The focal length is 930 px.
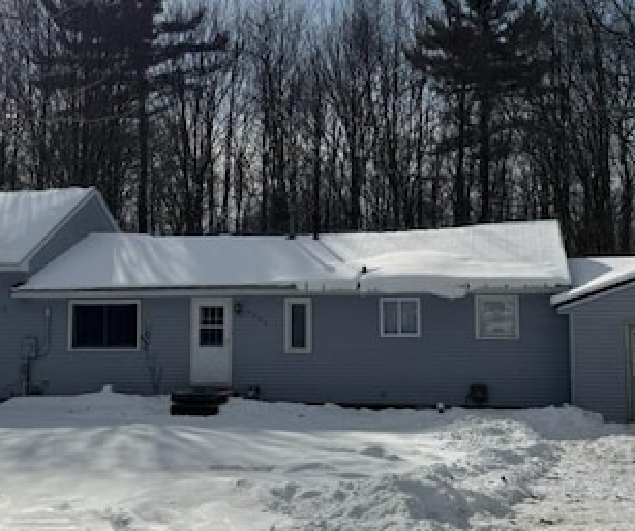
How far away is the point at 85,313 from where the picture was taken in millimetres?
20134

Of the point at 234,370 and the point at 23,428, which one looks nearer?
the point at 23,428

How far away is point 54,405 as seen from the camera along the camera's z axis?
18.6 metres

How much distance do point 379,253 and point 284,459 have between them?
416 inches

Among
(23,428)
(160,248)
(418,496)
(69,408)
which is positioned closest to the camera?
(418,496)

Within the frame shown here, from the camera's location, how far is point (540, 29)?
3163 cm

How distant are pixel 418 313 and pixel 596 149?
606 inches

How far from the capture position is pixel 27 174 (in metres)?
32.1

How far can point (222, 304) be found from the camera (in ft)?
65.3

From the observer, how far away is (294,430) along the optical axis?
1512cm

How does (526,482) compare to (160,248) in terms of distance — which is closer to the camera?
(526,482)

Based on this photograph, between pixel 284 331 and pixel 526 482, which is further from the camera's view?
pixel 284 331

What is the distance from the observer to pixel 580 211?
3264 cm

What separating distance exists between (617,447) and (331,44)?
23942mm

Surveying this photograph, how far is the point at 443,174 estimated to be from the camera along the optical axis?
32.7m

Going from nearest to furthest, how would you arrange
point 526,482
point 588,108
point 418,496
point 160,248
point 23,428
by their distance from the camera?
point 418,496 → point 526,482 → point 23,428 → point 160,248 → point 588,108

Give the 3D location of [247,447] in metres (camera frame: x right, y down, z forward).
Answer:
(-0.96, 2.49, 12.84)

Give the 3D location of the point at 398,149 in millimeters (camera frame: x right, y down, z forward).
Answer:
(2923, -4211, 33614)

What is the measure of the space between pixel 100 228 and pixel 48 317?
16.7 ft

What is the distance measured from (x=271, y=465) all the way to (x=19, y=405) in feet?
31.6

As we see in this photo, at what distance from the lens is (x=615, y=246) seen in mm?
31124

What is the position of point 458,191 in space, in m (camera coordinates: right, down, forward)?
(4.83, -2.57, 31.92)

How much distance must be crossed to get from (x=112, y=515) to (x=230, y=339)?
11952 millimetres
